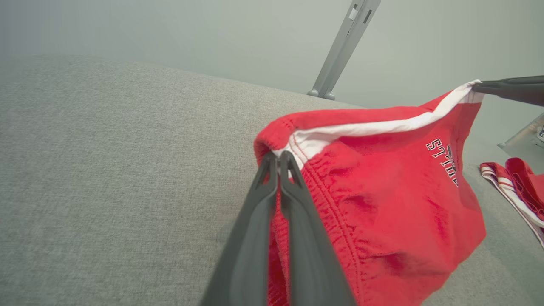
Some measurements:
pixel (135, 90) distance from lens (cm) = 24.9
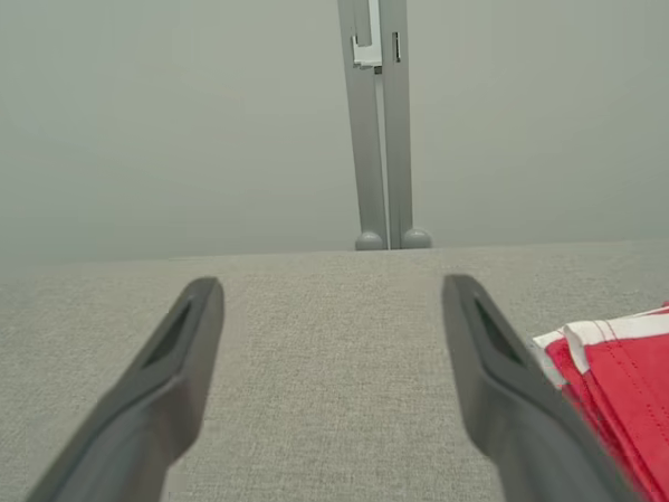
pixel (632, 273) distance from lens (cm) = 41.0
